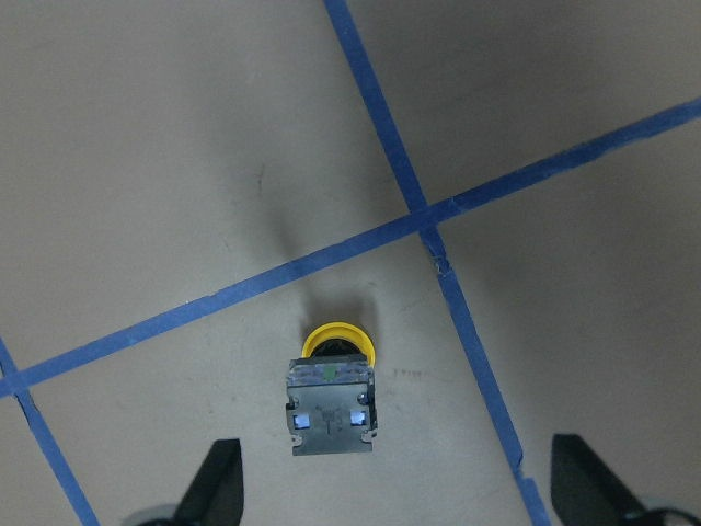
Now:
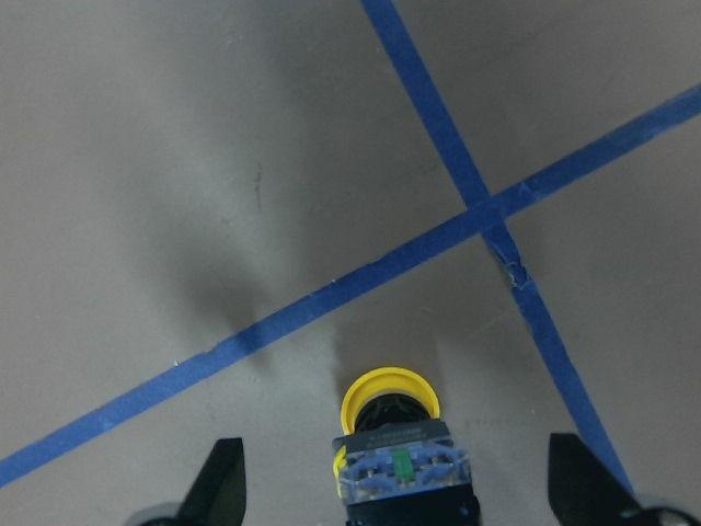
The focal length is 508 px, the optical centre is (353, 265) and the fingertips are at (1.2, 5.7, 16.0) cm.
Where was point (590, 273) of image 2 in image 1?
[497, 271]
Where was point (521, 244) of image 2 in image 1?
[447, 244]
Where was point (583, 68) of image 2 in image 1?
[501, 121]
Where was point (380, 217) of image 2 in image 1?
[346, 212]
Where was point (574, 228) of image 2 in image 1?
[487, 236]
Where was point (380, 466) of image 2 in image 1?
[315, 372]
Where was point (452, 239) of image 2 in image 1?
[397, 234]
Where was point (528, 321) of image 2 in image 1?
[447, 301]
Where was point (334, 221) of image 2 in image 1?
[313, 211]
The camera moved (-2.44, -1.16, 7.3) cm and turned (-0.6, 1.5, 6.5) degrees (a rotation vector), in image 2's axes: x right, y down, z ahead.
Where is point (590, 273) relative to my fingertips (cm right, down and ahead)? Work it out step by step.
Same point in image 1: (497, 271)
Lens distortion: small
Without the rotation = (497, 271) rotated by (0.6, -1.5, -6.5) degrees = (482, 250)
Disparity in x = 482 - 590 = -108 px
Pixels from centre = 482 - 353 = 129 px
Depth = (focal length * move right - pixels from centre * move ahead) / disparity = (508 * (-2.44) - 129 * 7.3) / (-108) = (-1239.52 - 941.7) / (-108) = -2181.22 / (-108) = 20.2 cm
Right of the camera = (x - centre x) * depth / focal length = (590 - 353) * 20.2 / 508 = 9.4 cm
Down from the camera = (y - centre y) * depth / focal length = (273 - 265) * 20.2 / 508 = 0.3 cm
From the fingertips = (right, down, depth) - fingertips = (9.4, 0.3, 20.2) - (1.2, 5.7, 16.0) = (8.2, -5.4, 4.2) cm
Is that point where the fingertips would close? no
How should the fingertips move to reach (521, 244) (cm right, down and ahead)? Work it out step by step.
Same point in image 1: (447, 244)
Lens distortion: small
Without the rotation = (447, 244) rotated by (0.6, -1.5, -6.5) degrees = (430, 229)
Disparity in x = 430 - 521 = -91 px
Pixels from centre = 430 - 353 = 77 px
Depth = (focal length * move right - pixels from centre * move ahead) / disparity = (508 * (-2.44) - 77 * 7.3) / (-91) = (-1239.52 - 562.1) / (-91) = -1801.62 / (-91) = 19.8 cm
Right of the camera = (x - centre x) * depth / focal length = (521 - 353) * 19.8 / 508 = 6.5 cm
Down from the camera = (y - centre y) * depth / focal length = (244 - 265) * 19.8 / 508 = -0.8 cm
From the fingertips = (right, down, depth) - fingertips = (6.5, -0.8, 19.8) - (1.2, 5.7, 16.0) = (5.3, -6.5, 3.8) cm
Is that point where the fingertips would close? no
